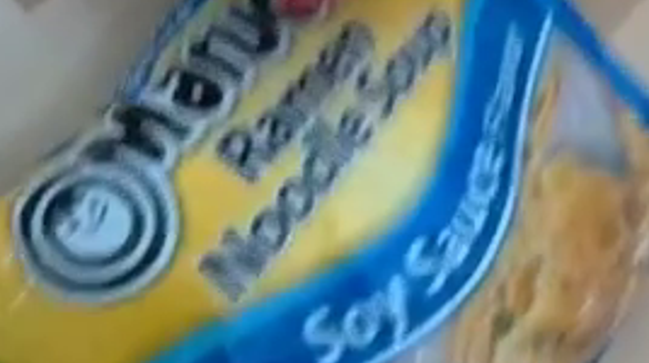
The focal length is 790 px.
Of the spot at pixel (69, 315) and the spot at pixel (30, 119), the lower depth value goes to the spot at pixel (69, 315).
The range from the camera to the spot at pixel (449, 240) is 13.6 centimeters.
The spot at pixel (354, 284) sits 12.7 centimeters from the camera.
